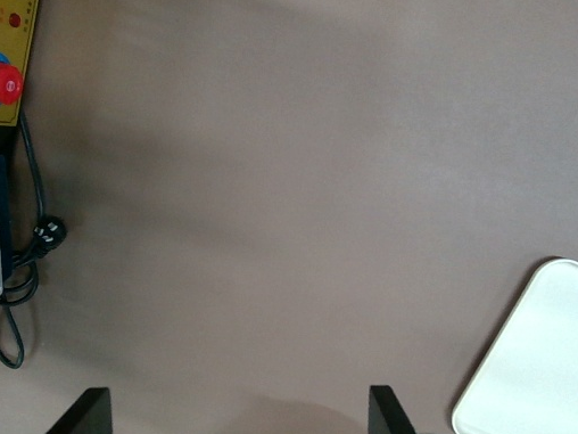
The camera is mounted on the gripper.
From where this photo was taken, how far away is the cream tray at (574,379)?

As far as I can tell, the cream tray at (574,379) is 52.2 centimeters from the camera.

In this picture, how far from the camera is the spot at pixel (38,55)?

The image puts the spot at pixel (38,55) at a depth of 50.4 centimeters.

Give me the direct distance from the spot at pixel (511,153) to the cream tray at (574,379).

The estimated distance from the cream tray at (574,379) to the spot at pixel (511,153) is 28.8 centimeters.

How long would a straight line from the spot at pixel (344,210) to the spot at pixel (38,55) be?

In the real scene, the spot at pixel (344,210) and the spot at pixel (38,55) are separated by 38.8 centimeters, point to point.

